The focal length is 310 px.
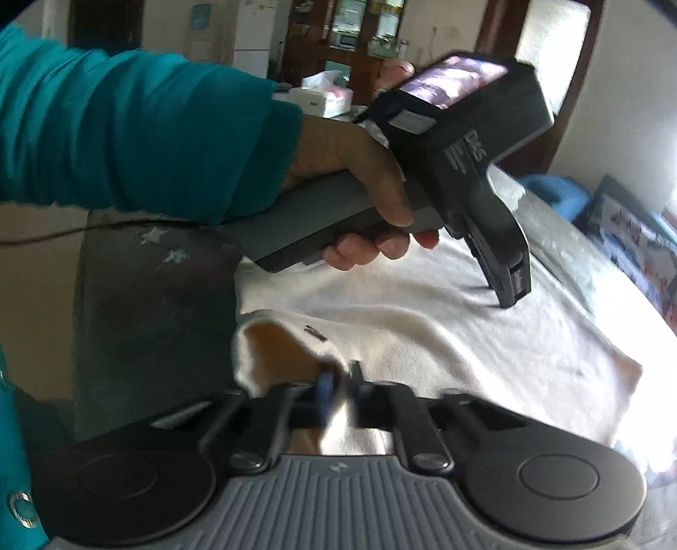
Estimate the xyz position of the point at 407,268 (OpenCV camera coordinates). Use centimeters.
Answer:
(5.7, -2.0, 25.9)

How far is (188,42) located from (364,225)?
4.41 m

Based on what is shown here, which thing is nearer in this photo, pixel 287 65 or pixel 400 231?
pixel 400 231

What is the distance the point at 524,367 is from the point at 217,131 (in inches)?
9.97

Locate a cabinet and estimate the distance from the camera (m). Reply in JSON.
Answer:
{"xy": [359, 30], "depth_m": 2.377}

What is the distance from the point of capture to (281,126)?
5.45 inches

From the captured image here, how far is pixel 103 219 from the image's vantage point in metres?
0.24

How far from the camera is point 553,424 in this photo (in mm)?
171

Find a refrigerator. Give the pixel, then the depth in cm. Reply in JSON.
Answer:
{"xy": [254, 34], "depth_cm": 272.6}

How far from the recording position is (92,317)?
0.17 m

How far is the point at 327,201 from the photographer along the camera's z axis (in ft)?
0.52

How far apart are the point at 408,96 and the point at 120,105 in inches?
6.08

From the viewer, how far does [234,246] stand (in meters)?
0.24

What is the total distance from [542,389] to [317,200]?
0.21 metres

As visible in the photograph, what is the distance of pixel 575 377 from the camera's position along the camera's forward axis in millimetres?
205

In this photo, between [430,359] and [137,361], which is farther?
[430,359]

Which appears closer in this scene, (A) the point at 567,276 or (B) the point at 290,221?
(B) the point at 290,221

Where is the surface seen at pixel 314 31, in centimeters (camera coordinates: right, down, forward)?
(-33.1, -338.9, 302.0)

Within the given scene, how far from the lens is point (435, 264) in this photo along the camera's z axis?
10.68 inches
